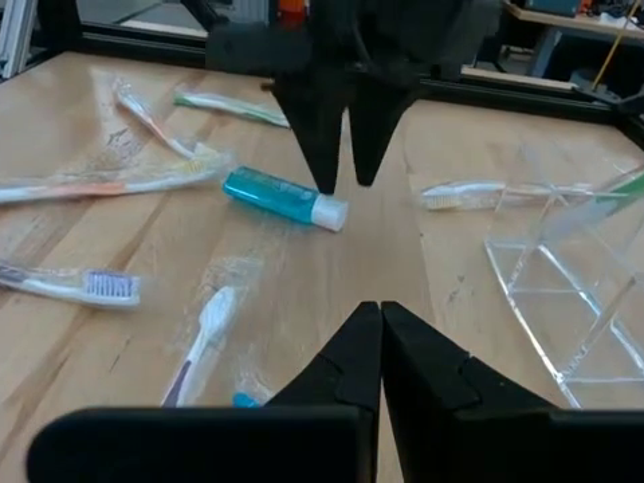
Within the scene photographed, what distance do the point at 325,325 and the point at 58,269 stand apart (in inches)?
6.21

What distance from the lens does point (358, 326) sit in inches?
3.45

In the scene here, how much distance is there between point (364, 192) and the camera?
35.9 centimetres

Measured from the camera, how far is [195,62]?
0.546m

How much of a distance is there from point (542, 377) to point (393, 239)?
131 millimetres

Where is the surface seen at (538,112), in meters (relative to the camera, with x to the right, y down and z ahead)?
(0.282, -0.169, 0.556)

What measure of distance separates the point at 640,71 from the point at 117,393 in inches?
116.40

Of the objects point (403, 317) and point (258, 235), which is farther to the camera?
point (258, 235)

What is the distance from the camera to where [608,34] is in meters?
1.757

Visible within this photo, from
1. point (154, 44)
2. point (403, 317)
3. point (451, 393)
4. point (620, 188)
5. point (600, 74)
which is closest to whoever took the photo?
point (451, 393)

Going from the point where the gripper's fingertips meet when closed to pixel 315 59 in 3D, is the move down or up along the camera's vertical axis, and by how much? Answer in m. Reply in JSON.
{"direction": "up", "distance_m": 0.115}

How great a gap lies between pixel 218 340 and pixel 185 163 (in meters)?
0.181

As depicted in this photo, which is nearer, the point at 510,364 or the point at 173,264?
the point at 510,364

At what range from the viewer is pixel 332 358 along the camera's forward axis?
0.240 ft

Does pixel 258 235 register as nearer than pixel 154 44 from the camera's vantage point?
Yes

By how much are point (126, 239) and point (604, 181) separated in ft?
1.436

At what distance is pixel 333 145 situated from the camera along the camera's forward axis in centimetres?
27.2

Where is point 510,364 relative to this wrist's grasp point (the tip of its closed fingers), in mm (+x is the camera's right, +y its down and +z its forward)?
(89, 48, 125)

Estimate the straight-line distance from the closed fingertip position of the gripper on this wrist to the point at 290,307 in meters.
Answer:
0.147

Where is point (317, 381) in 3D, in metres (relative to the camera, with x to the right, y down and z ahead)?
(-0.001, 0.021, 0.065)

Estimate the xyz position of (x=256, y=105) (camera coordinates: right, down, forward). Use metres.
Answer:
(-0.071, -0.149, 0.480)

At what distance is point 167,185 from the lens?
0.330m

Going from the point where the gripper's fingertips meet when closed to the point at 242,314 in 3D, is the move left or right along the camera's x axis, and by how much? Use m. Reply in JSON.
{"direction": "left", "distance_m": 0.058}

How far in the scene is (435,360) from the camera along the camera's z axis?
72 mm

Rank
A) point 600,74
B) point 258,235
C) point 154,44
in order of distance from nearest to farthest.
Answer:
point 258,235 → point 154,44 → point 600,74

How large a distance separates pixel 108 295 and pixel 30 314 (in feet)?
0.136

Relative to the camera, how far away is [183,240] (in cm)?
28.7
